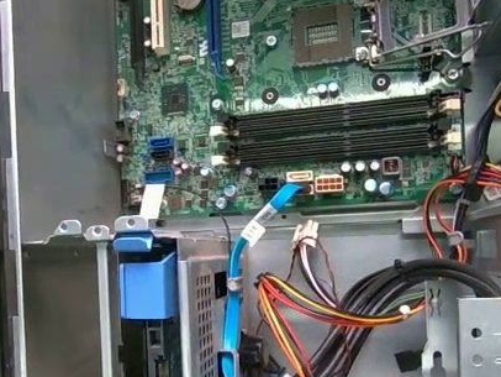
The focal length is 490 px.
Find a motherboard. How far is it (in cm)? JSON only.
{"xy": [274, 69], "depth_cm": 34.9}
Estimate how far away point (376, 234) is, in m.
0.342
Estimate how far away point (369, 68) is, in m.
0.330
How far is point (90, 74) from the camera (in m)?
0.355
